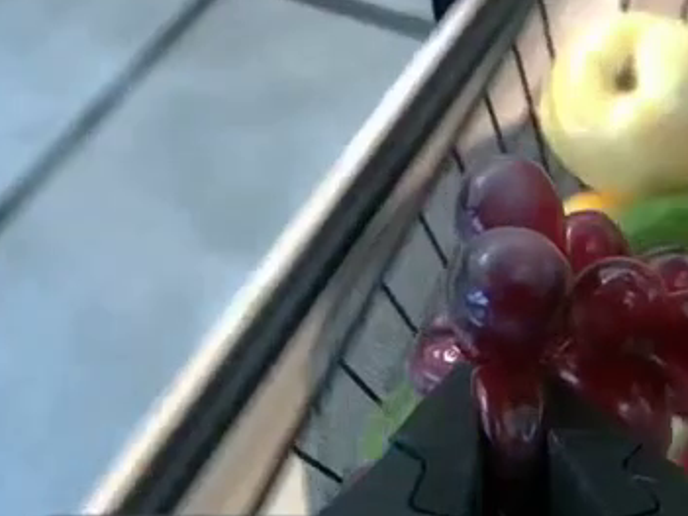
What's the distance from my viewpoint to the spot at column 334, row 144?
a: 1.63 metres
b: 0.99 metres
a
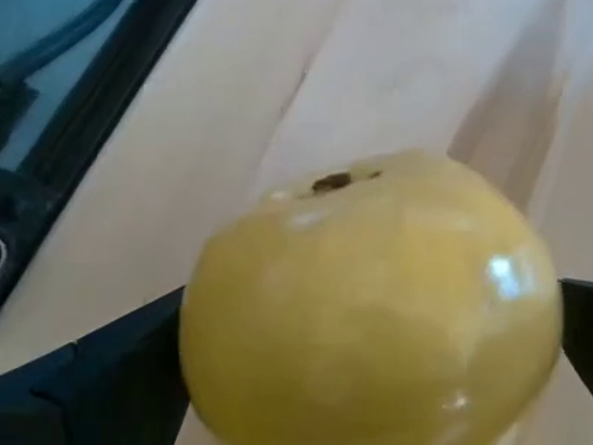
What's the distance from my viewpoint to the yellow pear at column 366, row 313?
a: 0.16 metres
b: 0.07 metres
c: 0.05 metres
d: 0.10 metres
b
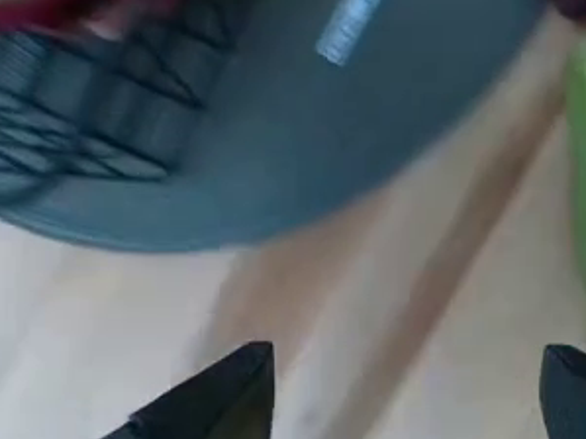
What's the distance from my viewpoint to the round grey mat at column 322, row 124?
a: 0.51 metres
b: 0.96 metres
c: 0.27 metres
c
